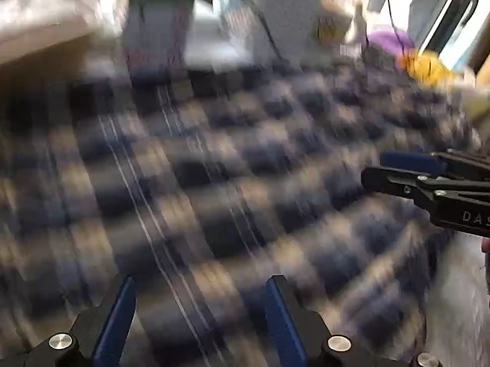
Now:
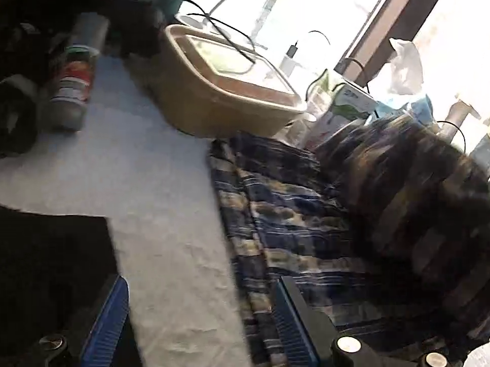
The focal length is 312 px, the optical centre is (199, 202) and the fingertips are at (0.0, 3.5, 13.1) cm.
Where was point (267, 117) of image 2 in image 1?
[50, 57]
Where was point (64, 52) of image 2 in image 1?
out of view
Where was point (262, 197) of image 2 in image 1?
[26, 172]
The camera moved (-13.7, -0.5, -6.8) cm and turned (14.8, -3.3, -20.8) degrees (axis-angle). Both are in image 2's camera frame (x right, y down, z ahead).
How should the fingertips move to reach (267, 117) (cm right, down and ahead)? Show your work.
Same point in image 1: (50, 57)
Lens distortion: too large to triangulate
Estimated depth ≈ 28.4 cm
Right of the camera ≈ 6.5 cm
Down from the camera ≈ -8.1 cm
From the fingertips = (right, down, depth) - fingertips = (6.5, -8.1, 28.4) - (0.0, 3.5, 13.1) = (6.5, -11.6, 15.3) cm
If I closed now, would that point be between the fingertips? no
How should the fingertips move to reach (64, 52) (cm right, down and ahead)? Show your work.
Same point in image 1: out of view, so can't triangulate
Estimated depth ≈ 18.9 cm
Right of the camera ≈ -9.6 cm
Down from the camera ≈ -10.7 cm
From the fingertips = (right, down, depth) - fingertips = (-9.6, -10.7, 18.9) - (0.0, 3.5, 13.1) = (-9.6, -14.2, 5.8) cm
If I closed now, would that point be between the fingertips? no
